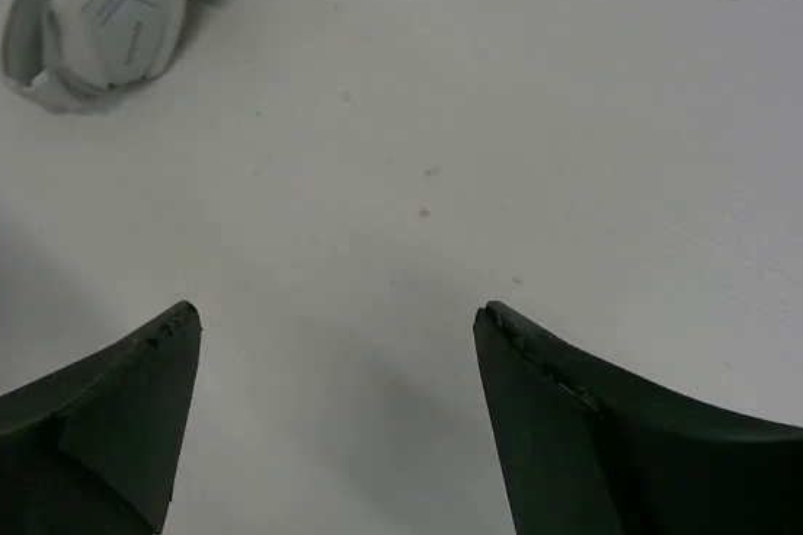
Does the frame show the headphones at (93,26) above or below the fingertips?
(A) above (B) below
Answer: A
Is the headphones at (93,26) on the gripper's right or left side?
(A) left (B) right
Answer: A
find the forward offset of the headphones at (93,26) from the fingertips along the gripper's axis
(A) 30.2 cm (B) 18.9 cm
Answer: A
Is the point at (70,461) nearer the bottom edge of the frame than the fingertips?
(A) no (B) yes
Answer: B
